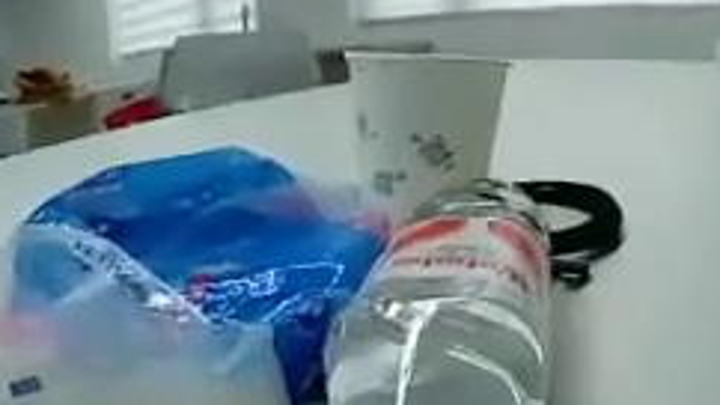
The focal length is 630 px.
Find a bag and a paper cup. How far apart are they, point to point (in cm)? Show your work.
Bag: pixel (162, 302), depth ≈ 13.5 cm
Paper cup: pixel (426, 108), depth ≈ 25.9 cm
Offset across the image ≈ 8.7 cm
Depth offset = 25.9 - 13.5 = 12.4 cm
Total distance = √(offset across the image² + depth offset²) = √(8.7² + 12.4²) = 15.1 cm
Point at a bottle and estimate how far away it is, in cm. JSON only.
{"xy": [438, 346], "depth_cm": 13.2}
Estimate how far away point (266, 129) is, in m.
0.803
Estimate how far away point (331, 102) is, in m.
1.054
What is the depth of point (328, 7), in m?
3.062
